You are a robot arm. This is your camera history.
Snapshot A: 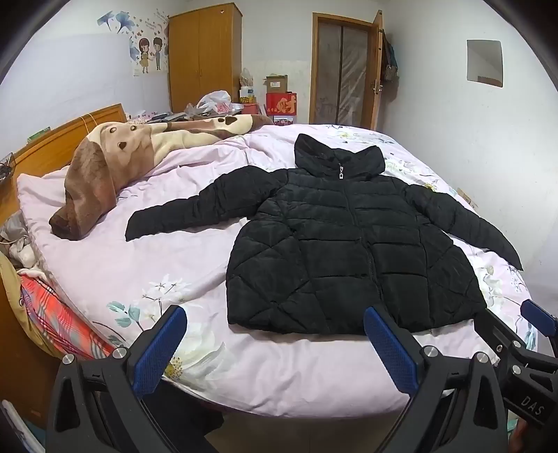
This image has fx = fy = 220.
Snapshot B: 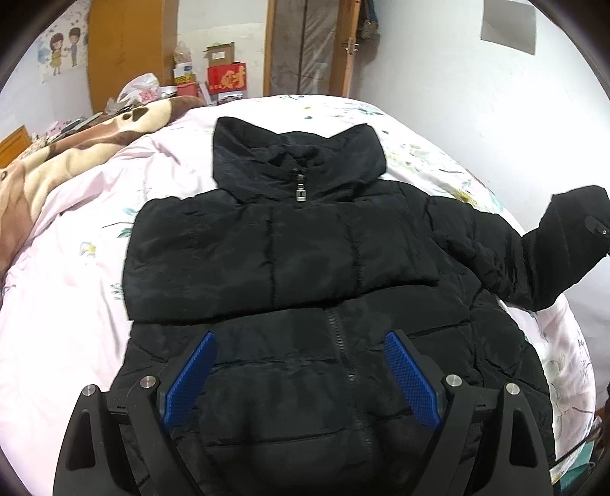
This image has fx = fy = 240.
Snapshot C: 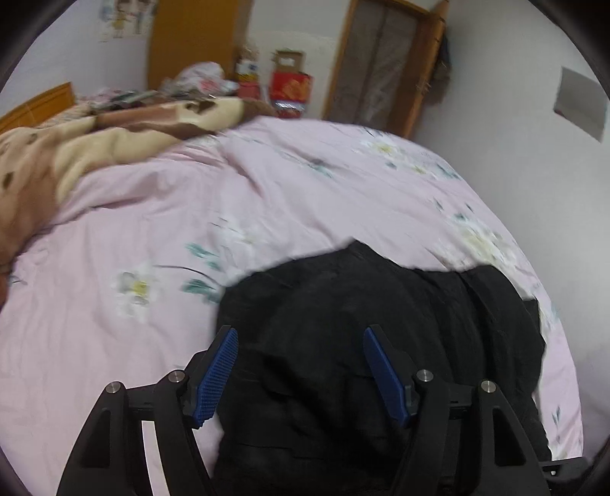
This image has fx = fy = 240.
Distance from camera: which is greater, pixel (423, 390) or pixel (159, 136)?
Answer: pixel (159, 136)
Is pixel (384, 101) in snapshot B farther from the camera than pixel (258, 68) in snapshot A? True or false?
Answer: false
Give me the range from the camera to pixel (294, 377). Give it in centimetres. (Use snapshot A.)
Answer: ~24.7 centimetres
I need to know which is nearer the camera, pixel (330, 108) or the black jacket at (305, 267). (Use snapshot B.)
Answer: the black jacket at (305, 267)
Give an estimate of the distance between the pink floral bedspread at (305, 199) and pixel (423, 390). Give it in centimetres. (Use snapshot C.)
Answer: ~41.0 centimetres
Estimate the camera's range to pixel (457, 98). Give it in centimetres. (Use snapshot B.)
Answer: ~90.3 centimetres
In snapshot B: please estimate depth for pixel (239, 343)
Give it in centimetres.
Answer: ~20.8 centimetres
